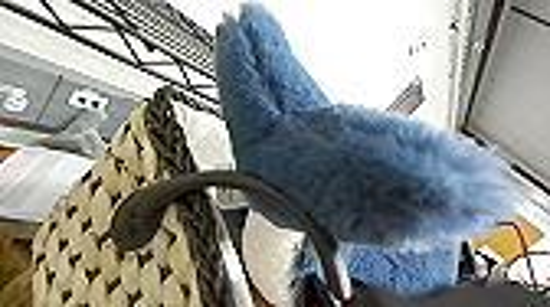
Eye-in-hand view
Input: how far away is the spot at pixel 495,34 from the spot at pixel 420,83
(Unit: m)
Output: ~0.781 meters
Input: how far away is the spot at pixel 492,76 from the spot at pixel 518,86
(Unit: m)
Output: ~0.229 meters
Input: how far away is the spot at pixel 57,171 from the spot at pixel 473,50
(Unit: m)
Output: ~2.203 meters
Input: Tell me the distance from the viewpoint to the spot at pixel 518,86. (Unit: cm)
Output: ~225.9 centimeters
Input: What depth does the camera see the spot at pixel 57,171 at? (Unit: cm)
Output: ~50.0 centimeters
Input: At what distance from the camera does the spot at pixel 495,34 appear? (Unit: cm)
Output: ~198.5 centimeters
